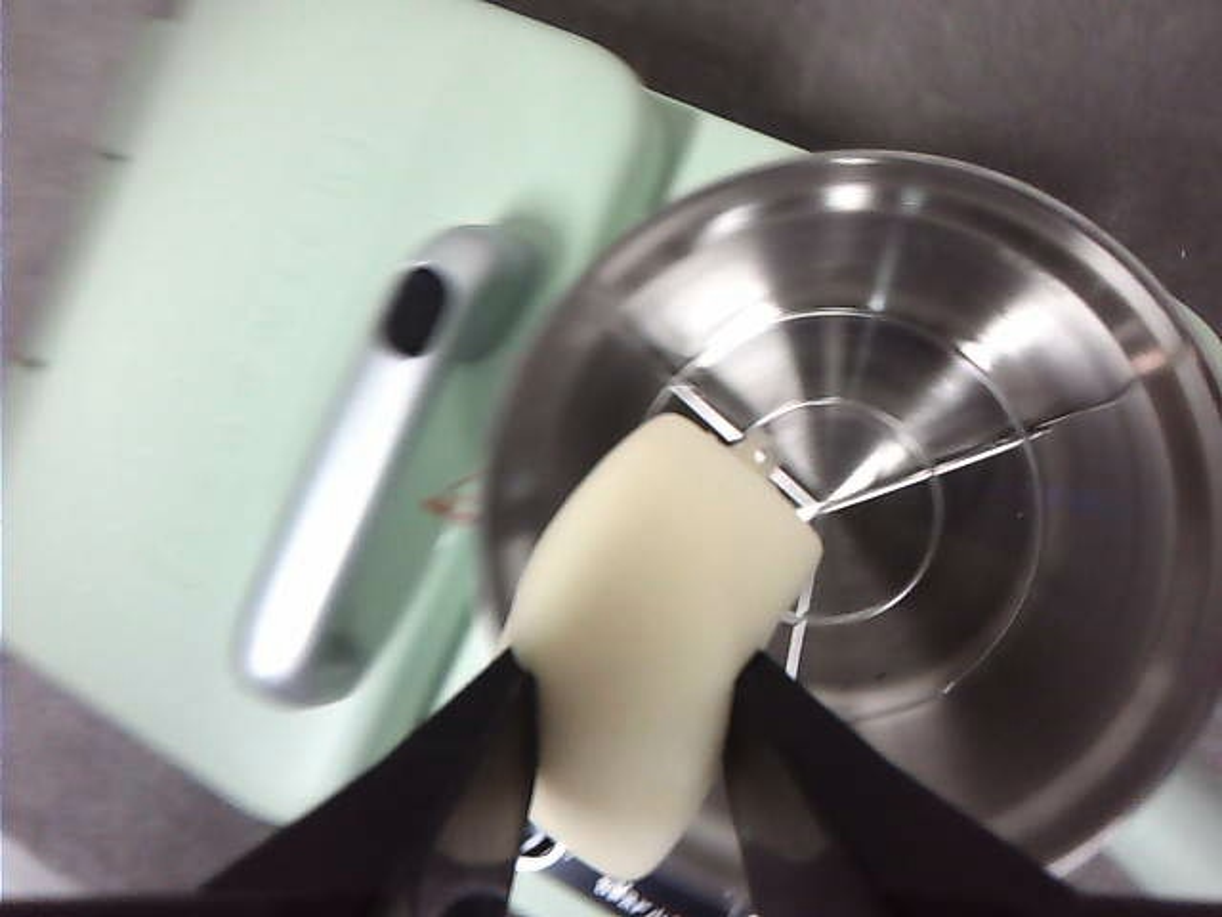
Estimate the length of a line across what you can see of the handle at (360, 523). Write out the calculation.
True span ≈ 13.9 cm
Edge pixels: (283, 700), (490, 228)
Apparent span = √((490 − 283)² + (700 − 228)²) = 515 px
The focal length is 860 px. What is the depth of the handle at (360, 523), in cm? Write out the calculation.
Distance from the camera = focal length × true span ÷ apparent span = 860 × 13.9 ÷ 515 = 23.2 cm
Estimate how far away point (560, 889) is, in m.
0.28
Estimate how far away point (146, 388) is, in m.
0.28
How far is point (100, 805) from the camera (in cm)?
39.2
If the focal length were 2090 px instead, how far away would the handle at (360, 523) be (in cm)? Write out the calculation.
Distance from the camera = focal length × true span ÷ apparent span = 2090 × 13.9 ÷ 515 = 56.4 cm
